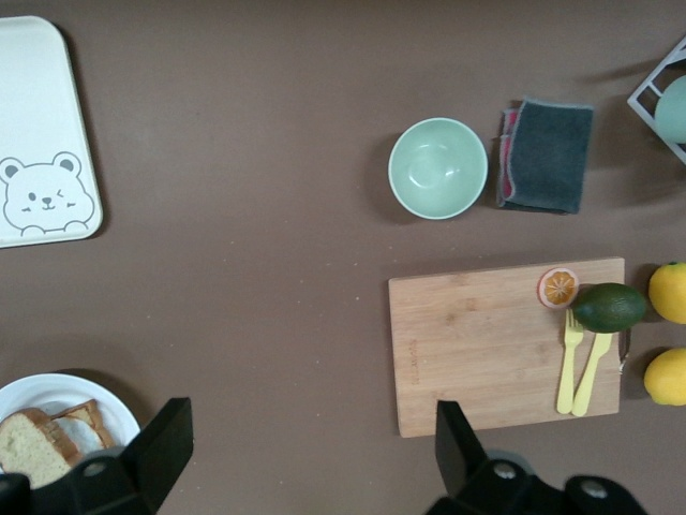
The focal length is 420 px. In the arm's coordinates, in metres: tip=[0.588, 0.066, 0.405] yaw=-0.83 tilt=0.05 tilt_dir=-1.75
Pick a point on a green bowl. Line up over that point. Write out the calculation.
Green bowl: pixel (436, 163)
Where the gripper would land: (326, 258)
Error right in the picture ≈ 0.144 m
Error up in the picture ≈ 0.123 m
Picture right, in the arm's axes = (cos(yaw), sin(yaw)) = (cos(-0.83), sin(-0.83)) = (0.675, -0.738)
Picture up, in the arm's axes = (-sin(yaw), cos(yaw)) = (0.738, 0.675)
Move = error right · picture right + error up · picture up = 0.144 · (0.675, -0.738) + 0.123 · (0.738, 0.675) = (0.188, -0.023) m
Target = tip + move = (0.588, 0.066) + (0.188, -0.023) = (0.776, 0.043) m
Length of the move = √(0.188² + (-0.023)²) = 0.189 m
Lined up before the move (within 0.02 m)? 0.189 ≥ 0.02, so no
